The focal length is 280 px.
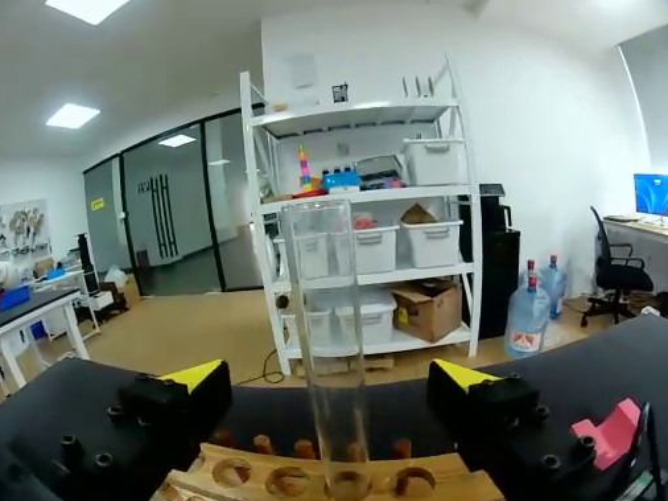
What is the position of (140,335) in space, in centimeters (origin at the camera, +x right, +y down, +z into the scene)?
(-195.6, 82.0, 222.6)

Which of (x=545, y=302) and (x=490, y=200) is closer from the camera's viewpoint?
(x=545, y=302)

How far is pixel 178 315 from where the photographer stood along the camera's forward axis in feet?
8.902

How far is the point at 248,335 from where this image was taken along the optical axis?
2.165 metres

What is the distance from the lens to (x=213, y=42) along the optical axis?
2141 millimetres

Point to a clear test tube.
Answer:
(326, 343)

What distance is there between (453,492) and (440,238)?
1.344 m

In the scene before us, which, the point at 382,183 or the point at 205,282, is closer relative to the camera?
the point at 382,183

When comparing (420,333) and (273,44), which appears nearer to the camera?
(420,333)

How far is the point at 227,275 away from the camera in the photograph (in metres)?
3.425

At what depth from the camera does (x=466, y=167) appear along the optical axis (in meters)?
1.299

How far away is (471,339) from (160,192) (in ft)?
12.750

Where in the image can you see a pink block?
(607, 430)

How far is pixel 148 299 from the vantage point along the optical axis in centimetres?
333.1

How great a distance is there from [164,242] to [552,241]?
442.6 centimetres

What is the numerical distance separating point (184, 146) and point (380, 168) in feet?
9.494

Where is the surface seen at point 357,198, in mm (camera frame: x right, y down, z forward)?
(112, -252, 1348)

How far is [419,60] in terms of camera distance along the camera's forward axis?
1605 millimetres

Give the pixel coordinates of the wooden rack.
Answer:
(329, 500)

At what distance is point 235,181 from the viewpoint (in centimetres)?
315.0
